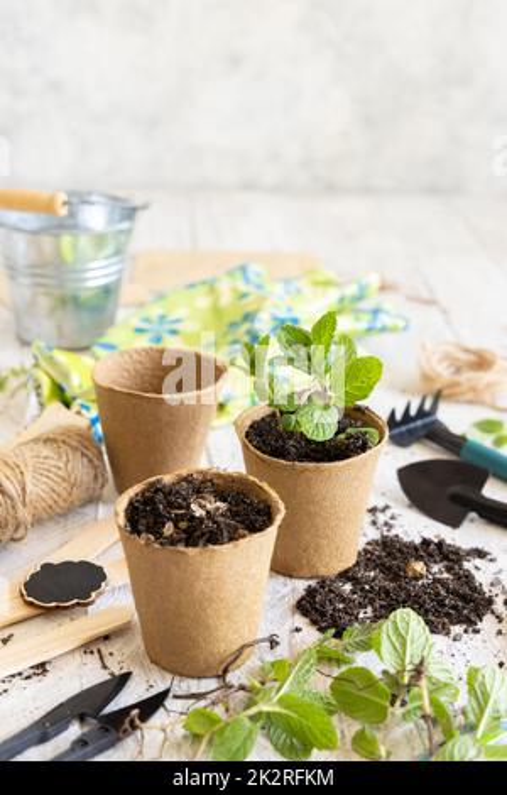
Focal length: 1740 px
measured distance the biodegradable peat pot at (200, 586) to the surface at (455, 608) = 0.147m
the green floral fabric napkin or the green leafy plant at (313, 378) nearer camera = The green leafy plant
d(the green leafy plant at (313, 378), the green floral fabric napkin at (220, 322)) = 0.341m
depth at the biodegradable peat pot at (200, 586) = 0.780m
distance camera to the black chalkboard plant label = 0.854m
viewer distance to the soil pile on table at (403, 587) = 0.868m
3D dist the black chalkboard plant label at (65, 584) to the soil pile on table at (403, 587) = 0.168m
